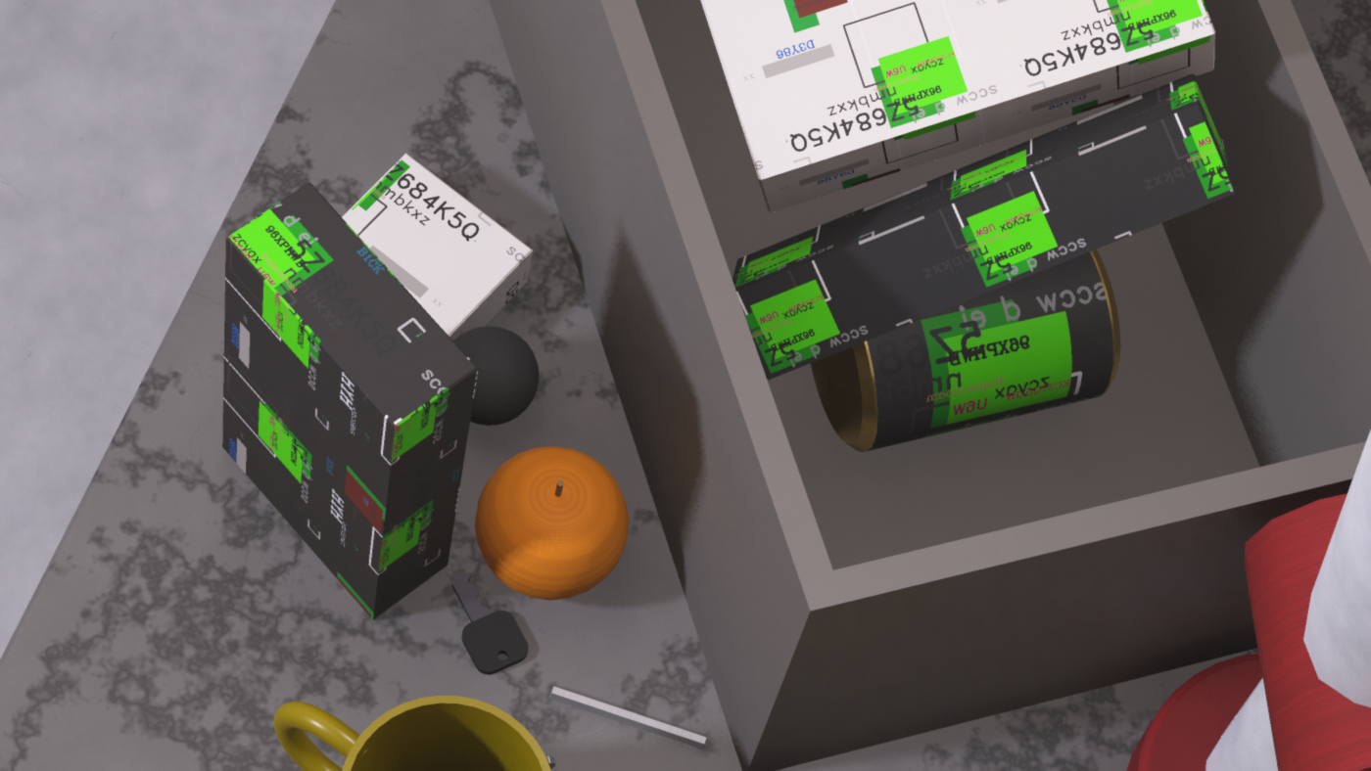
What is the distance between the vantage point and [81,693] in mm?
1407

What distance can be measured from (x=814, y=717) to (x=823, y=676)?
1.76 inches

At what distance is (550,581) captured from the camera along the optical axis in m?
1.411

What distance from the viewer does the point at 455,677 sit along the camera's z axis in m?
1.428

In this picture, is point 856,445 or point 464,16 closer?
point 856,445

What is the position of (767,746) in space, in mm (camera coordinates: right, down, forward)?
(31, 137, 1395)

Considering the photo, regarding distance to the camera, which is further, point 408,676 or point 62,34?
point 62,34

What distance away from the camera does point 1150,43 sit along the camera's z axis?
136.4 centimetres

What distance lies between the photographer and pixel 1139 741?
144.4 cm

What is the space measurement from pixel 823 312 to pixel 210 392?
0.845 feet

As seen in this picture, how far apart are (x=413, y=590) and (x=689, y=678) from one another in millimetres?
114

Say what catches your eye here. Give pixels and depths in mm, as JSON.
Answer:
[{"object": "key", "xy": [489, 631], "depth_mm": 1434}]

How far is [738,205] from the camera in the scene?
5.027 ft

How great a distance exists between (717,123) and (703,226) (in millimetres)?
221

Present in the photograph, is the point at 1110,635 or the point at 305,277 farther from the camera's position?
the point at 1110,635

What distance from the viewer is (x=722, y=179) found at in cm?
153.7

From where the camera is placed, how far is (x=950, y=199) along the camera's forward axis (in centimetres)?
137.7

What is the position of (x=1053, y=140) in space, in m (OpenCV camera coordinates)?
(0.139, -0.093, 1.391)
